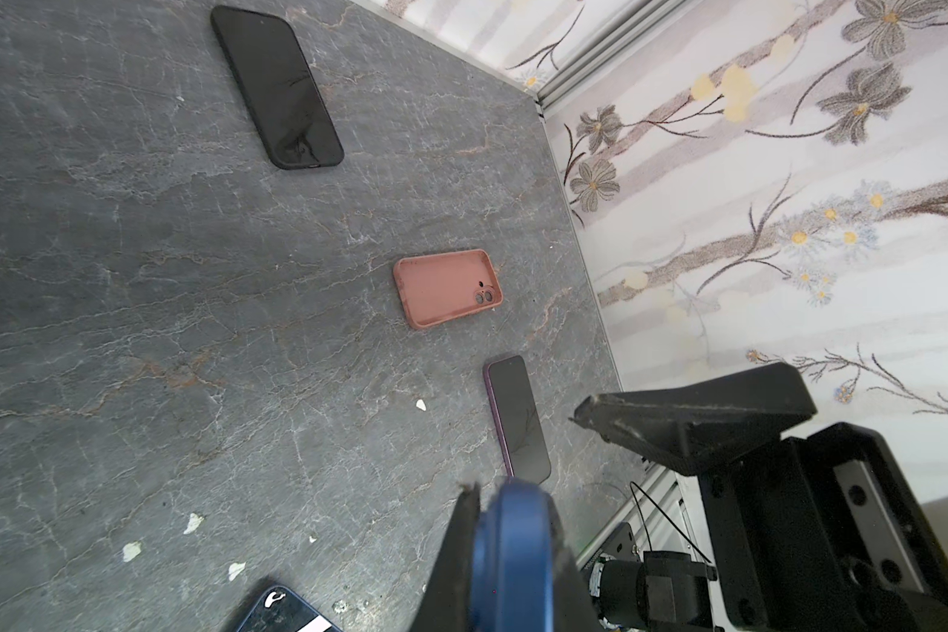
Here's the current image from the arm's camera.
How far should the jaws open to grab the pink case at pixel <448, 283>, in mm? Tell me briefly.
74 mm wide.
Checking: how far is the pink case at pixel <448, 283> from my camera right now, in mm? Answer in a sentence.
It's about 486 mm away.
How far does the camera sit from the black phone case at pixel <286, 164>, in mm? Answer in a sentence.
It's about 376 mm away.
